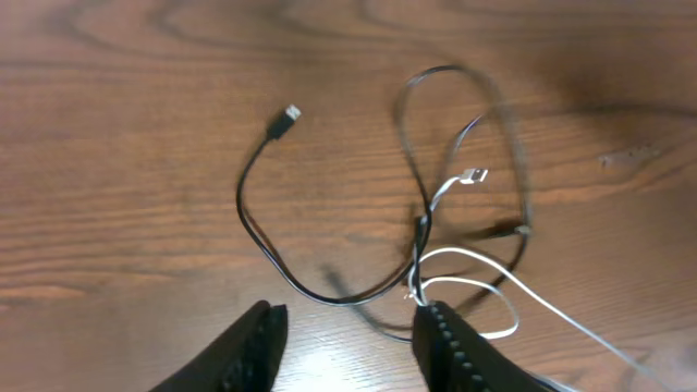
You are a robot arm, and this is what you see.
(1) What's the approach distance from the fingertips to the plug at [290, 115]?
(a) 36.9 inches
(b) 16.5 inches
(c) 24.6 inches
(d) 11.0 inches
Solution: d
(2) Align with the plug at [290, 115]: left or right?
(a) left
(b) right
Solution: a
